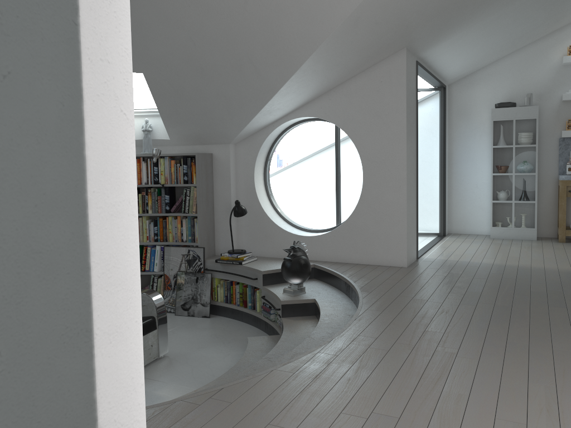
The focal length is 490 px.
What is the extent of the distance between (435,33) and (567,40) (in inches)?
129

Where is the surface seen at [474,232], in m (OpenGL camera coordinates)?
(3.10, -0.55, -8.10)

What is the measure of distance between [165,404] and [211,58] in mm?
3514

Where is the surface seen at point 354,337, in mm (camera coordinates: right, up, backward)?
(469, -938, -3337)

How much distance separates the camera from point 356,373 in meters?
2.77

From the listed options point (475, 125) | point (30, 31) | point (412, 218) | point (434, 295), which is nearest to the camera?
point (30, 31)

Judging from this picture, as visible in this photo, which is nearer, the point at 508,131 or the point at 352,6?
the point at 352,6

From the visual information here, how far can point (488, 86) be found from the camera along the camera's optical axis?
25.8ft

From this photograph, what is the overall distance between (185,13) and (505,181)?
1058 inches

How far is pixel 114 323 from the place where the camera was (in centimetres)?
121

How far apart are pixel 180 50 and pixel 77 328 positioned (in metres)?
4.31

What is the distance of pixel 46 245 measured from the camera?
103 centimetres

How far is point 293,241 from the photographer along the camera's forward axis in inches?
245

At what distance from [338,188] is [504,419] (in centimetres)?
2155

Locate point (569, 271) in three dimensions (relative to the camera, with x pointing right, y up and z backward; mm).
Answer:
(2998, -767, -5226)

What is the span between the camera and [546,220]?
762cm

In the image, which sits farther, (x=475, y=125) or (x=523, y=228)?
(x=475, y=125)

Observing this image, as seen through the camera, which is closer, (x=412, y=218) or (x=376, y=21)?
(x=376, y=21)

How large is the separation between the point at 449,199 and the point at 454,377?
5922 millimetres

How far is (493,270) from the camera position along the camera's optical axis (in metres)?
5.38

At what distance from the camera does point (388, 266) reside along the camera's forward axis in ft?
18.6

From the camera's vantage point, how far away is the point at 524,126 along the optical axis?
90.0ft

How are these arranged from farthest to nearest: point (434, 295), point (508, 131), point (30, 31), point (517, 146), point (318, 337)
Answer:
point (508, 131) > point (517, 146) > point (434, 295) > point (318, 337) > point (30, 31)
